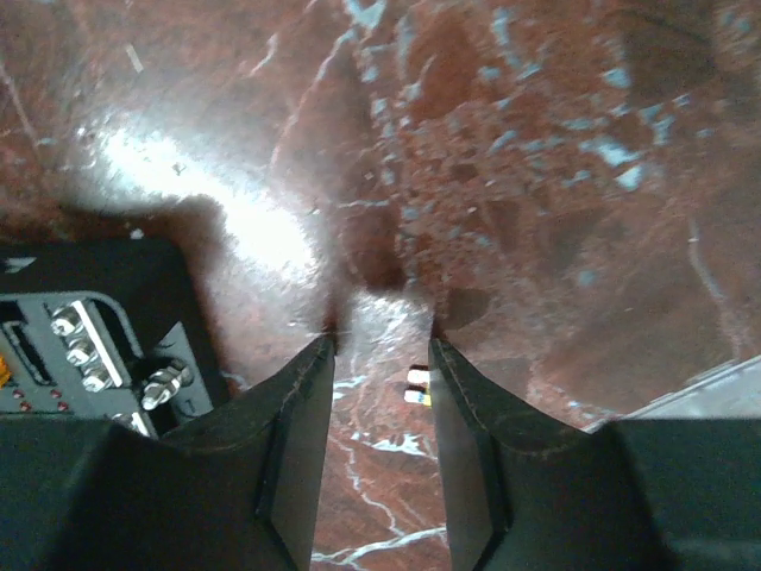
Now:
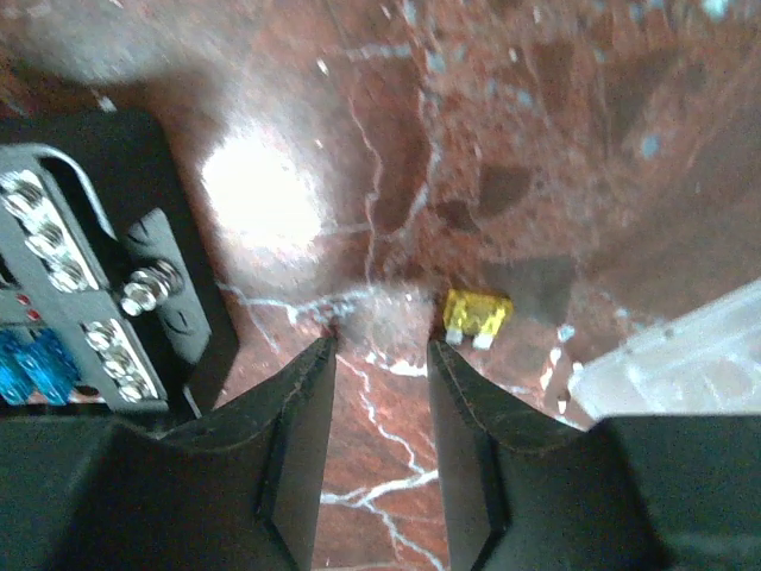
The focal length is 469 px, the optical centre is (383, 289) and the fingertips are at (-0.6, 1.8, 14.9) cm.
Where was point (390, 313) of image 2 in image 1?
[372, 400]
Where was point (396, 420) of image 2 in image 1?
[378, 489]
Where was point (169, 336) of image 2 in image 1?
[179, 420]
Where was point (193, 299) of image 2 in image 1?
[201, 389]
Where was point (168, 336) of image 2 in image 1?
[178, 420]
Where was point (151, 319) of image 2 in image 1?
[164, 407]
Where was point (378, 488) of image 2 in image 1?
[362, 548]
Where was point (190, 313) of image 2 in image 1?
[198, 401]
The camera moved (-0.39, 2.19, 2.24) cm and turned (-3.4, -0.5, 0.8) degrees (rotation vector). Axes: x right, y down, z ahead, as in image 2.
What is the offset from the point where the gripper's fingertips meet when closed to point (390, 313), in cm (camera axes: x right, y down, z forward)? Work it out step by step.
Match in image 1: (372, 400)
Lens distortion: small
Without the rotation = (372, 400) rotated by (3.4, 0.5, -0.8) degrees = (378, 371)
Disparity in y = 371 - 313 = 58 px
Pixels from centre = 371 - 289 = 82 px
Depth = (focal length × move down - pixels from centre × move ahead) / disparity = (469 × 2.19 - 82 × 2.24) / 58 = (1027.11 - 183.68) / 58 = 843.43 / 58 = 14.5 cm
Right of the camera = (x - centre x) × depth / focal length = (390 - 383) × 14.5 / 469 = 0.2 cm
Down from the camera = (y - centre y) × depth / focal length = (313 - 289) × 14.5 / 469 = 0.7 cm
From the fingertips = (right, down, depth) - fingertips = (0.2, 0.7, 14.5) - (-0.6, 1.8, 14.9) = (0.8, -1.1, -0.4) cm
Between the fingers? maybe
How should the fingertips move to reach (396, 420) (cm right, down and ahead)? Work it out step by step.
Match in image 1: (378, 489)
Lens distortion: small
Without the rotation = (378, 489) rotated by (3.4, 0.5, -0.8) degrees = (385, 457)
Disparity in y = 457 - 420 = 37 px
Pixels from centre = 457 - 289 = 168 px
Depth = (focal length × move down - pixels from centre × move ahead) / disparity = (469 × 2.19 - 168 × 2.24) / 37 = (1027.11 - 376.32) / 37 = 650.79 / 37 = 17.6 cm
Right of the camera = (x - centre x) × depth / focal length = (396 - 383) × 17.6 / 469 = 0.5 cm
Down from the camera = (y - centre y) × depth / focal length = (420 - 289) × 17.6 / 469 = 4.9 cm
From the fingertips = (right, down, depth) - fingertips = (0.5, 4.9, 17.6) - (-0.6, 1.8, 14.9) = (1.1, 3.1, 2.7) cm
Between the fingers? no
